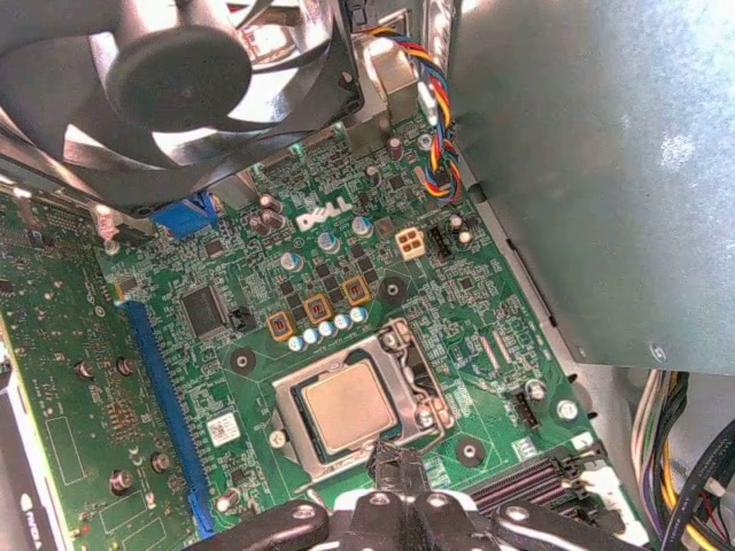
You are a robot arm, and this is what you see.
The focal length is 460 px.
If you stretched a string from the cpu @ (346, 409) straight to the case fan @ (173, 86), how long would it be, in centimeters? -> The distance separating the cpu @ (346, 409) and the case fan @ (173, 86) is roughly 13.8 cm.
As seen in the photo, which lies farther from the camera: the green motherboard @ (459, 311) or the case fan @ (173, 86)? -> Of the green motherboard @ (459, 311) and the case fan @ (173, 86), the one with the larger depth is the green motherboard.
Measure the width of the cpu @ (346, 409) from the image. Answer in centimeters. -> Measured across, the cpu @ (346, 409) comes to 3.3 cm.
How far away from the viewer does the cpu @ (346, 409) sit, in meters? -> The z-distance from the camera to the cpu @ (346, 409) is 0.195 m.
